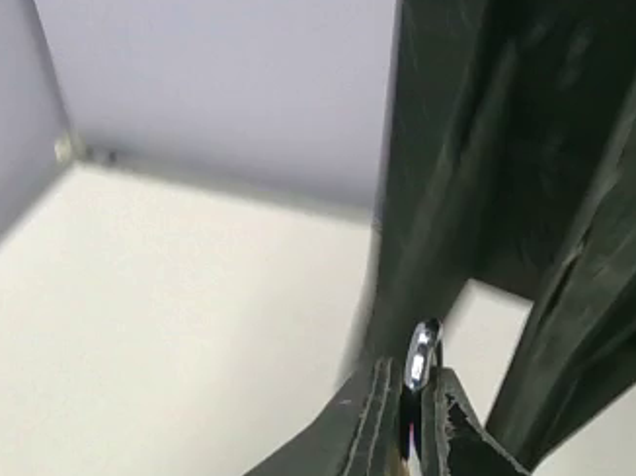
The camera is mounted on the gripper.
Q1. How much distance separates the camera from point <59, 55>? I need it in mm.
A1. Its depth is about 922 mm.

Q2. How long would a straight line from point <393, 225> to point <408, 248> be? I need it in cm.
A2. Estimated: 0.7 cm.

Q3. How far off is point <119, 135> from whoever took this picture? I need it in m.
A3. I'd estimate 0.973 m.

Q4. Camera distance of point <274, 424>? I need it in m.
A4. I'd say 0.661 m.

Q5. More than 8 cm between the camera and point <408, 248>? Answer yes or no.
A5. Yes.

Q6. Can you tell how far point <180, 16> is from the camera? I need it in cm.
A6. I'd say 83.2 cm.

